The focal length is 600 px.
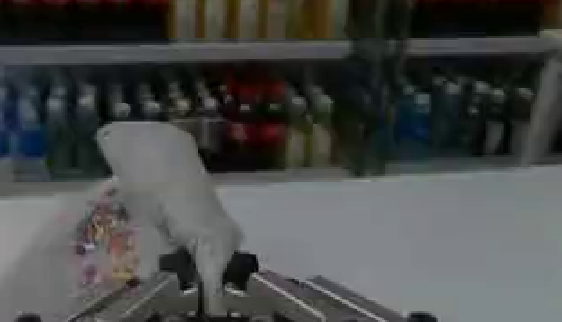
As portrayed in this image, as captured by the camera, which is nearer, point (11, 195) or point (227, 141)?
point (11, 195)

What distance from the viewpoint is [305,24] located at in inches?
56.14

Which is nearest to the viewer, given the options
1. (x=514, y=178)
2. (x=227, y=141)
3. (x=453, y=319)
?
(x=453, y=319)

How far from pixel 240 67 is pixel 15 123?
0.594m

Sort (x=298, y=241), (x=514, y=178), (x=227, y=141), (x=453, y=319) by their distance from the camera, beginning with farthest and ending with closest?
(x=227, y=141) > (x=514, y=178) > (x=298, y=241) > (x=453, y=319)

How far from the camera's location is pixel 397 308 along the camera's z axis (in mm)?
505

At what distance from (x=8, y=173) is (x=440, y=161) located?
3.655ft

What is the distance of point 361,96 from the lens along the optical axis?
4.804ft

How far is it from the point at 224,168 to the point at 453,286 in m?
0.997

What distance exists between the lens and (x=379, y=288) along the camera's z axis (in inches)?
20.57

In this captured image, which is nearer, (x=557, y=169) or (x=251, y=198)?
(x=251, y=198)

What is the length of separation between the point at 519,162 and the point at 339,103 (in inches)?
18.00

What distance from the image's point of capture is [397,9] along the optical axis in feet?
4.341

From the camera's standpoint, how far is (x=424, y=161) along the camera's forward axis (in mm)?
1671

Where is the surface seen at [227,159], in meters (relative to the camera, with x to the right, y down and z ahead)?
(-0.137, -0.005, 1.489)

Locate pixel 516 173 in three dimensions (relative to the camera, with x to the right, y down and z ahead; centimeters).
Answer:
(26.5, 1.2, 74.8)

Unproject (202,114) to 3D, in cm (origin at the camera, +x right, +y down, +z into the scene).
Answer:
(-19.0, -11.2, 141.1)

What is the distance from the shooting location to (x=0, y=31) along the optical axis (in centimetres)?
120.6

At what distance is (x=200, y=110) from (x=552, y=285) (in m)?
0.973

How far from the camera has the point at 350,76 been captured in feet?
4.988

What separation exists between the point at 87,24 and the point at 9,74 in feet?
1.088

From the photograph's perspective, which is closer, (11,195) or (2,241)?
(2,241)

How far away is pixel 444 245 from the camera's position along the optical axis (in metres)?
0.594
